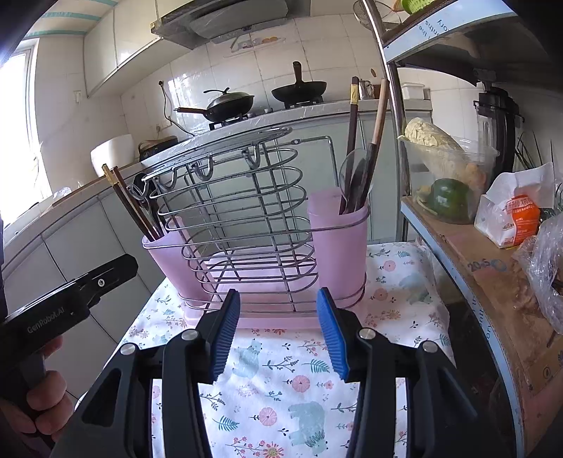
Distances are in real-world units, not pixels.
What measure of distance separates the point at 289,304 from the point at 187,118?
163.8 cm

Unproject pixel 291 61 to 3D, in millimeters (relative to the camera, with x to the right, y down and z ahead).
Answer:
(74, -1191, 1091)

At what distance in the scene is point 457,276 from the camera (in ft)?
0.847

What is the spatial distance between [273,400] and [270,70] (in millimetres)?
1624

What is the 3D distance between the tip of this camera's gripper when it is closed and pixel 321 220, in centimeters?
8.2

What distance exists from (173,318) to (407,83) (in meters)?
1.172

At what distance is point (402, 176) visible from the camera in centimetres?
47.3

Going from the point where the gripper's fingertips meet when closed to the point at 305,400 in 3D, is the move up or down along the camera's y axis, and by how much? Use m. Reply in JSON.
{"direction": "down", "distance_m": 0.136}

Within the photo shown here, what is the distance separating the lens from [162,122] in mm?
1369

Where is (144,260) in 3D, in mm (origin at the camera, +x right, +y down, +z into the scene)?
(-731, 112, 1000)

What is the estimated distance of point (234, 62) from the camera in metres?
1.119

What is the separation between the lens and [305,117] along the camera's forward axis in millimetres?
818

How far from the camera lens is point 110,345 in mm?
656

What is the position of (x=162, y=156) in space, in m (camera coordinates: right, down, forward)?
(-0.622, -0.438, 0.970)

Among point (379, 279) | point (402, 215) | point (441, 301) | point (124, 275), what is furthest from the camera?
point (402, 215)

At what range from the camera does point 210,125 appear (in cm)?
108.1

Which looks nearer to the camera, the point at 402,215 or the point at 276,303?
the point at 276,303

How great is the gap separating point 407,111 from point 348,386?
1.044m

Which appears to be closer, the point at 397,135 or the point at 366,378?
the point at 366,378

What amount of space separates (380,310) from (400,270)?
77mm

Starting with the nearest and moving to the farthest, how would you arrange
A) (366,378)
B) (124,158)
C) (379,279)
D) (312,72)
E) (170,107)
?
(366,378) → (379,279) → (124,158) → (312,72) → (170,107)

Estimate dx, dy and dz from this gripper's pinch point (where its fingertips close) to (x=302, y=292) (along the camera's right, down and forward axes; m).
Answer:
(0.029, 0.034, 0.153)

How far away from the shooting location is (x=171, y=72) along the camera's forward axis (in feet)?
3.761

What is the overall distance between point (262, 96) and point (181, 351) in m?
1.559

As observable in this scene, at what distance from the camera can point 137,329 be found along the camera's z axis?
319 mm

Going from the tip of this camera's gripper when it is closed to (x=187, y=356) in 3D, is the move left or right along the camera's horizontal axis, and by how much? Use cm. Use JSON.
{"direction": "left", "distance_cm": 3.4}

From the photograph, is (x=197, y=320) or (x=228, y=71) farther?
(x=228, y=71)
